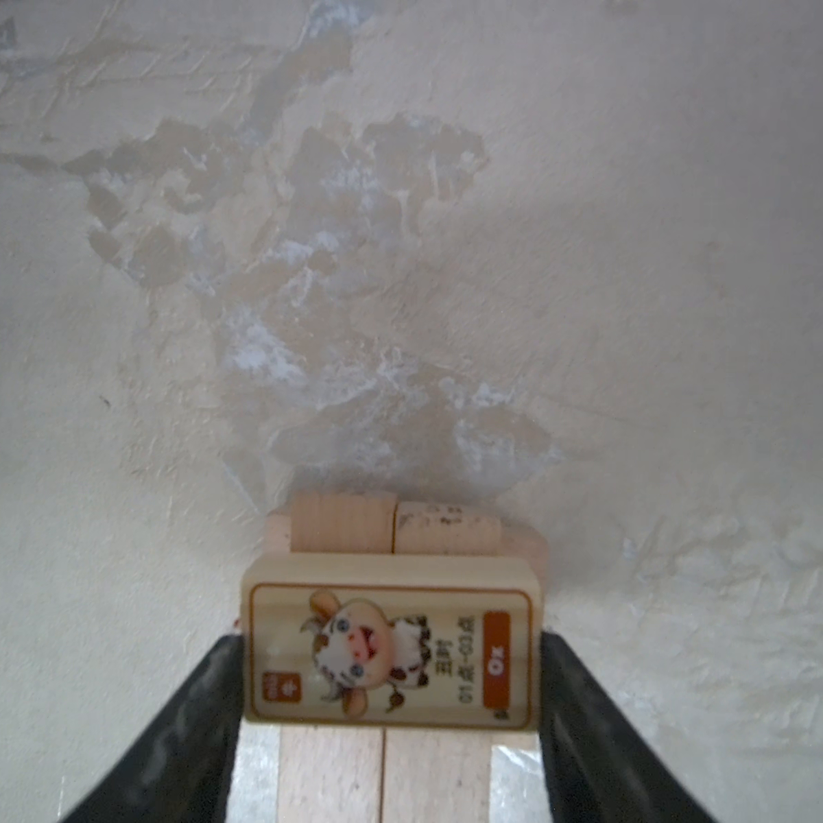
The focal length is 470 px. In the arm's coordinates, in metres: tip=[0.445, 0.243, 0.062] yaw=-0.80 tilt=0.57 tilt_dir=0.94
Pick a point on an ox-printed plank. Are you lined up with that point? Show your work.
Ox-printed plank: pixel (390, 652)
Where the gripper would land: (383, 670)
Offset right in the image ~ 0.002 m
Offset up in the image ~ 0.005 m
Image right, in the arm's axes = (cos(yaw), sin(yaw)) = (cos(-0.80), sin(-0.80)) = (0.697, -0.717)
Image up, in the arm's axes = (-sin(yaw), cos(yaw)) = (0.717, 0.697)
Move = offset right * image right + offset up * image up = 0.002 * (0.697, -0.717) + 0.005 * (0.717, 0.697) = (0.005, 0.002) m
Target = tip + move = (0.445, 0.243) + (0.005, 0.002) = (0.450, 0.245) m
Length of the move = sqrt(0.005**2 + 0.002**2) = 0.005 m
Lined up (within 0.02 m)? 0.005 < 0.02, so yes
